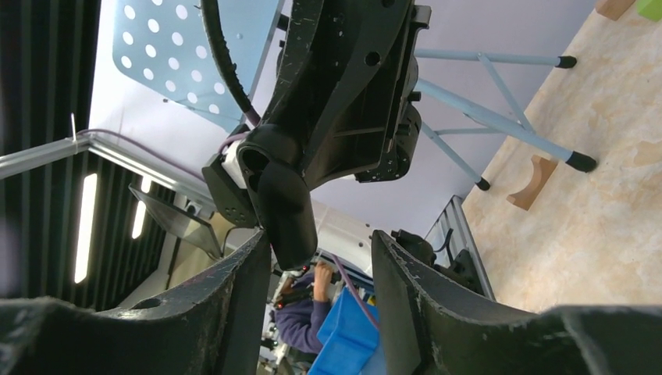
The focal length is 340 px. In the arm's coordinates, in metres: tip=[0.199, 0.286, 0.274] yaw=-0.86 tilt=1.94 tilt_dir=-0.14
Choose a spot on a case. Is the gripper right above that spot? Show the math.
Case: pixel (282, 201)
Spot straight below the gripper: below the picture
Error right in the picture ≈ 0.006 m
Error up in the picture ≈ -0.014 m (measured in the arm's xy plane; from this camera angle, the point appears above the landing spot)
Picture right, in the arm's axes = (cos(yaw), sin(yaw)) = (cos(-0.86), sin(-0.86)) = (0.652, -0.758)
Picture up, in the arm's axes = (-sin(yaw), cos(yaw)) = (0.758, 0.652)
Move = error right × picture right + error up × picture up = 0.006 × (0.652, -0.758) + (-0.014) × (0.758, 0.652) = (-0.007, -0.014) m
Goal = tip + move = (0.199, 0.286) + (-0.007, -0.014) = (0.192, 0.272) m
Distance to move = √((-0.007)² + (-0.014)²) = 0.016 m
Lined up (within 0.02 m)? 0.016 < 0.02, so yes
